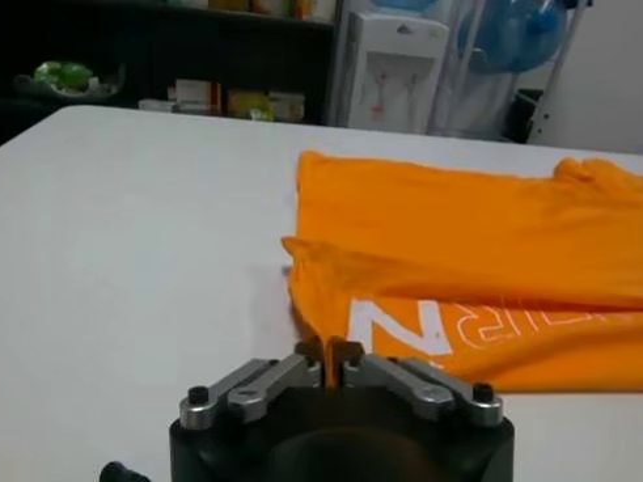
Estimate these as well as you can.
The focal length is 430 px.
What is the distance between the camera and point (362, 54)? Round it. about 145 cm
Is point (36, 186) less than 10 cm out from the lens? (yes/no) no
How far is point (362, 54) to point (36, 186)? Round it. about 129 cm
